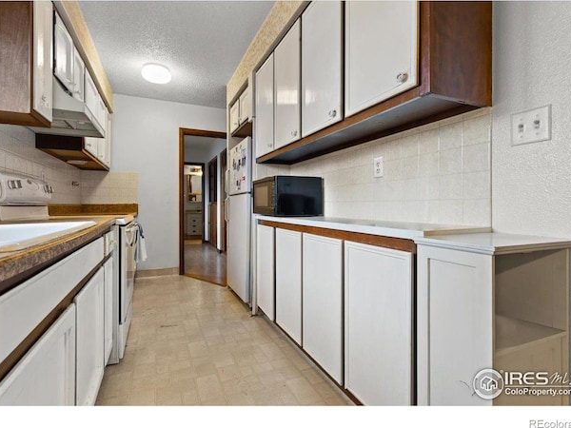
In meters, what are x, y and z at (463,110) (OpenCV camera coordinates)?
(0.72, -0.42, 1.18)

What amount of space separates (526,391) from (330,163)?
157 cm

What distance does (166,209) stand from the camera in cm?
408

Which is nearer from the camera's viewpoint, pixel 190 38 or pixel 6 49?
pixel 6 49

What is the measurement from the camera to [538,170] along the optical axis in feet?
3.21

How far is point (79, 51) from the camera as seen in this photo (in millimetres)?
2320

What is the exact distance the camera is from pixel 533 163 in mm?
989

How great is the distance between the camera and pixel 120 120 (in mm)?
3818

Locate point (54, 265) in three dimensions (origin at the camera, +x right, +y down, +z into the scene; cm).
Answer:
(-61, 14, 78)

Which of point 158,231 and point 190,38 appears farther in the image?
point 158,231

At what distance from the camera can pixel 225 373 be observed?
1.64m

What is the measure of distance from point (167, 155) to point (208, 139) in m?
2.22

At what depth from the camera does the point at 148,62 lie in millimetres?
3000

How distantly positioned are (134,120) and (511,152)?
4.13 m

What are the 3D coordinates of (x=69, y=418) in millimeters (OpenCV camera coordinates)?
(-506, 479, 686)

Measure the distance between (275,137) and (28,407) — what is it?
1916 millimetres

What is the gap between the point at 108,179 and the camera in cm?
376

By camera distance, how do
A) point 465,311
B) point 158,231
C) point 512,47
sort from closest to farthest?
point 465,311 < point 512,47 < point 158,231

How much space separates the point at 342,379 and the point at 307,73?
167 centimetres

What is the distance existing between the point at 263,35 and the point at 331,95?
131cm

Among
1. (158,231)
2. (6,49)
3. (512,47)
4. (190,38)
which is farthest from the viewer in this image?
(158,231)

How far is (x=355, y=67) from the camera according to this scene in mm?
1348

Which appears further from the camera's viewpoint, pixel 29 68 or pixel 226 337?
pixel 226 337
